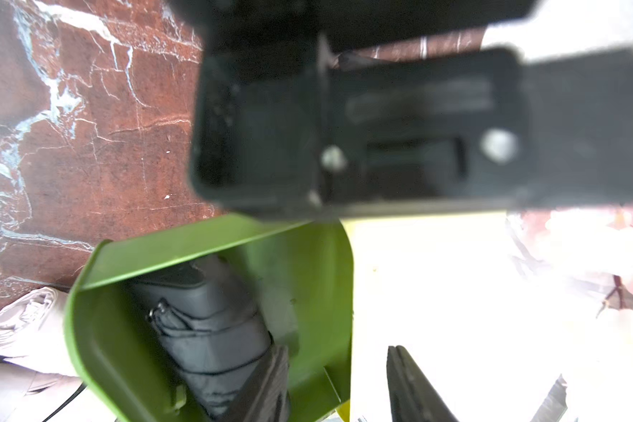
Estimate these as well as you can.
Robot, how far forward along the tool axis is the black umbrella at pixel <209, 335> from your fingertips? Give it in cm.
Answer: The black umbrella at pixel <209, 335> is 2.3 cm ahead.
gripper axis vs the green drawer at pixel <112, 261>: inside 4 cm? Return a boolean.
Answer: false
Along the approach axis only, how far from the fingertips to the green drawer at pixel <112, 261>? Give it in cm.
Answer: 1.8 cm.
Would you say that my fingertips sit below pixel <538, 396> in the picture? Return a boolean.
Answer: False.
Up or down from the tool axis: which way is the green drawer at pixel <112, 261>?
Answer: To aim directly at the green drawer at pixel <112, 261>, the end effector must shift, in its own frame, up.
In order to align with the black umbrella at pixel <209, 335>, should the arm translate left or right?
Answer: I'm going with left.
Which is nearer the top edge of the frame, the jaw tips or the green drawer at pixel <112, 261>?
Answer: The green drawer at pixel <112, 261> is closer to the top edge than the jaw tips.
